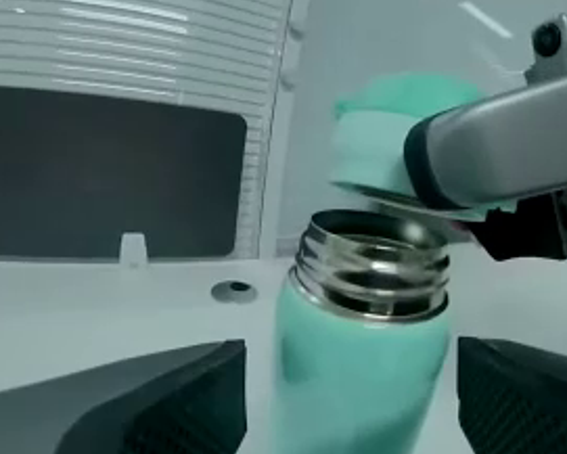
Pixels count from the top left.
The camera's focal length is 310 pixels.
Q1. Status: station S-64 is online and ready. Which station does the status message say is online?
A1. S-64

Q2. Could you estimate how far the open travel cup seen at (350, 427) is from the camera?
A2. Its depth is about 9.5 cm.

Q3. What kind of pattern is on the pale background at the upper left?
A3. Horizontal lines

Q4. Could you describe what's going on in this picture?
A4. An open mint-green bottle stands between two dark gripper fingers on a white surface. Another gripper, silver and black, holds a matching lid just above it. Behind them are a dark rectangular panel and a pale wall with horizontal lines.

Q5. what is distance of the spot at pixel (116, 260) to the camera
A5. Estimated at 50.2 cm.

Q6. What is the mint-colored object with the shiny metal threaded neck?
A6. A bottle or flask

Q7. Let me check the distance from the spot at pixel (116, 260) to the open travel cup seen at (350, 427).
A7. approx 49.8 cm

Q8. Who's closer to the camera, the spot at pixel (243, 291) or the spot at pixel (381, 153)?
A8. The spot at pixel (381, 153) is closer.

